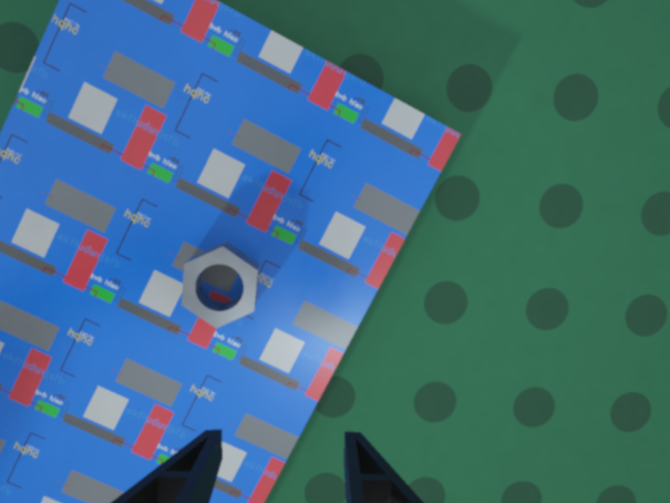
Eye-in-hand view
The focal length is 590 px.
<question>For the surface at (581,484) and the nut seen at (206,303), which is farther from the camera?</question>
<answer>That would be the surface at (581,484).</answer>
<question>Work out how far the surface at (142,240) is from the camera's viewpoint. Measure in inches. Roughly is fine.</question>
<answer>It's roughly 9in from the lens.</answer>
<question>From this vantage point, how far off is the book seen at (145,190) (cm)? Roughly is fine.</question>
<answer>21cm, roughly.</answer>
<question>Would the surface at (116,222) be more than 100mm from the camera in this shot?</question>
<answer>yep</answer>
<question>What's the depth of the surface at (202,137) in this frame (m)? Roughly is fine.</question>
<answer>About 0.21m from the camera.</answer>
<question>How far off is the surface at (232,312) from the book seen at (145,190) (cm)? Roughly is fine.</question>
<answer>Estimated: 5cm.</answer>
